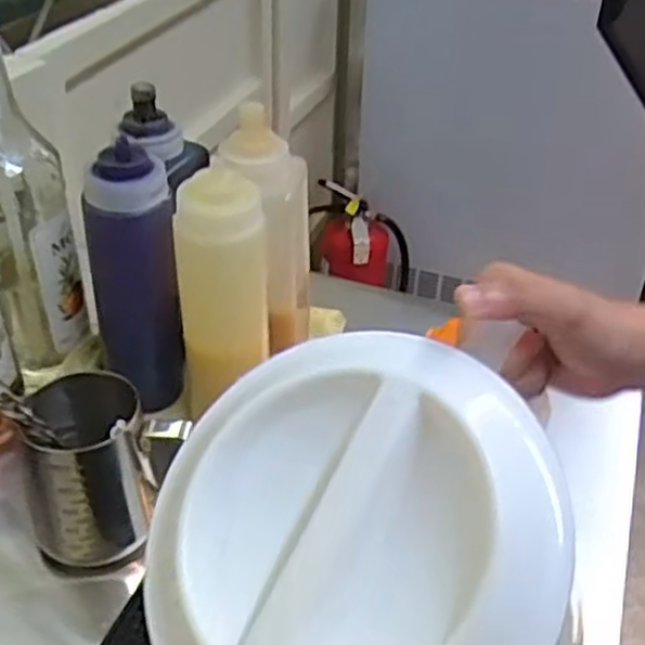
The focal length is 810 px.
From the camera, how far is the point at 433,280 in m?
1.752

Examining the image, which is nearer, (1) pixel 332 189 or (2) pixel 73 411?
(2) pixel 73 411

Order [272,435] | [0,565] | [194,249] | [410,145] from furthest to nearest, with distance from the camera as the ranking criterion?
[410,145]
[0,565]
[194,249]
[272,435]

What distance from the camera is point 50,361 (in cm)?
70.6

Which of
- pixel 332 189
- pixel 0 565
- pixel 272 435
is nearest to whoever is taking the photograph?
pixel 272 435

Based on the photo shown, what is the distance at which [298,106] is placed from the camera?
1.502 m

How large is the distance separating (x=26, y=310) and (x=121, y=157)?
184 millimetres

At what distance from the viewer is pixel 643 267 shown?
2446 millimetres

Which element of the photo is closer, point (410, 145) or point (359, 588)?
point (359, 588)

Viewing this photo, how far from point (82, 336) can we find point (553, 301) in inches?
19.26

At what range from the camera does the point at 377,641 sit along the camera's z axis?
27.1 cm

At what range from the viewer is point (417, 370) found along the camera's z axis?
31.5cm

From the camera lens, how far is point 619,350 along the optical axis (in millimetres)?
346

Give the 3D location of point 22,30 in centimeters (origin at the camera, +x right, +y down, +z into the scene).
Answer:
(-98.6, -95.8, 263.9)

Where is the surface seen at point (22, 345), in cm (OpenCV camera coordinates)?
(-25.2, 1.8, 69.2)

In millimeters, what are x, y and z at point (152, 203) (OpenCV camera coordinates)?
(-122, -85, 579)

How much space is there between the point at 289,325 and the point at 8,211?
24.5cm

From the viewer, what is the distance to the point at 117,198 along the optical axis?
568mm

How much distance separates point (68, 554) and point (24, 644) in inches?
11.69

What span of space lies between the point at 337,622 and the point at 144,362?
17.71 inches

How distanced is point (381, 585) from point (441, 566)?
0.070 ft

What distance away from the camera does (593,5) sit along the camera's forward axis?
1.343m

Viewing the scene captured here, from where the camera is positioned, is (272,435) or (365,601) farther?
(272,435)
